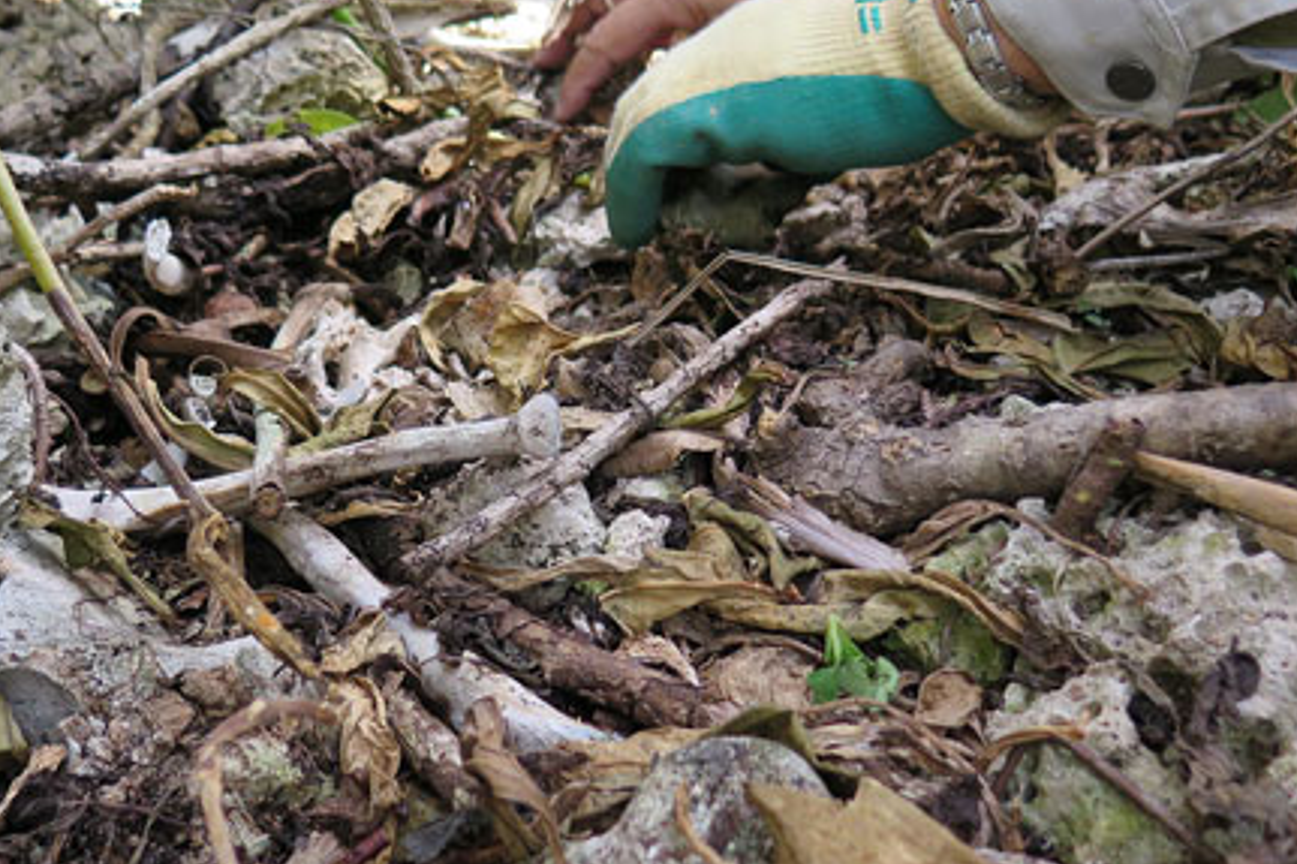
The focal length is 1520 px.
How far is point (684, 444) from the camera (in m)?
0.562
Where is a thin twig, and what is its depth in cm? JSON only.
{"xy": [88, 344], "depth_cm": 50.4}
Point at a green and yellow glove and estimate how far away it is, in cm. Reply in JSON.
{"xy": [801, 91], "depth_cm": 68.5}
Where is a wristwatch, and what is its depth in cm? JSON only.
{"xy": [982, 37], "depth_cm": 65.9}
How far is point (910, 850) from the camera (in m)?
0.388
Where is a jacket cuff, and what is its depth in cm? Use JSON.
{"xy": [1084, 1], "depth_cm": 62.6}
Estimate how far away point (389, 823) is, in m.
0.437
